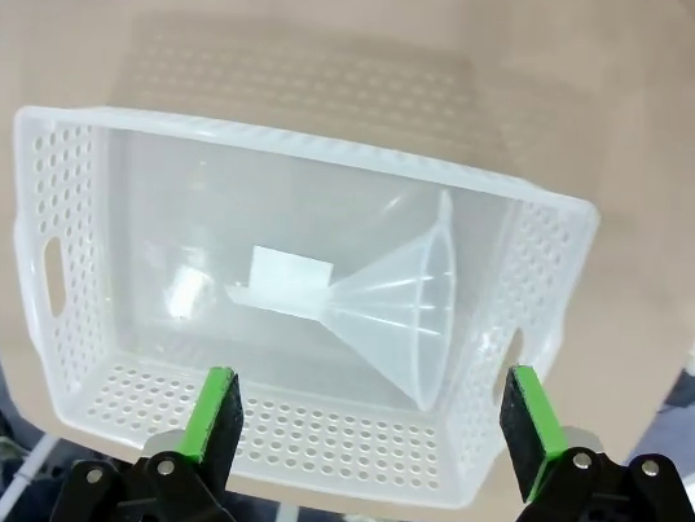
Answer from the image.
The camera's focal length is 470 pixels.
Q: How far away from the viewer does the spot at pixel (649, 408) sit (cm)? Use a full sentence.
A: From the viewpoint of this photo, the spot at pixel (649, 408) is 33.2 cm away.
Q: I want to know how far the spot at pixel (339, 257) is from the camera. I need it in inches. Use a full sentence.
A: Looking through the camera, the spot at pixel (339, 257) is about 11.5 in away.
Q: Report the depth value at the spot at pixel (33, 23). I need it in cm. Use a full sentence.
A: The distance from the camera to the spot at pixel (33, 23) is 23.7 cm.
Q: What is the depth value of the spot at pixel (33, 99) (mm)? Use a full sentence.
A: In this image, the depth of the spot at pixel (33, 99) is roughly 259 mm.
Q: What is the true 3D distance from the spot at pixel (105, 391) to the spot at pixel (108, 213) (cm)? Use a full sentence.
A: As the crow flies, the spot at pixel (105, 391) to the spot at pixel (108, 213) is 12.4 cm.
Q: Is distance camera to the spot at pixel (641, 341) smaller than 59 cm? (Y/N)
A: Y
